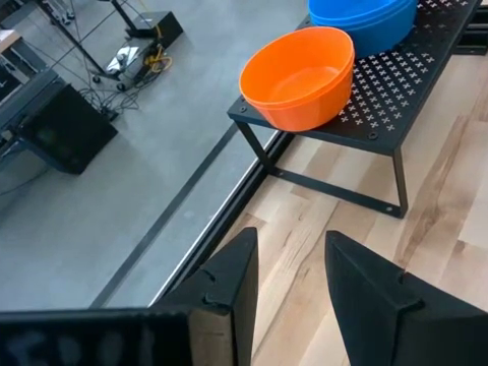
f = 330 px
**Question:** If the robot was trying to centre the blue bowl near (x=377, y=35), did its aim overshoot to the left?
**Answer:** yes

**Question:** To blur out the part of the blue bowl near (x=377, y=35) for privacy, which half of the image can stay sharp, right or left?
**Answer:** left

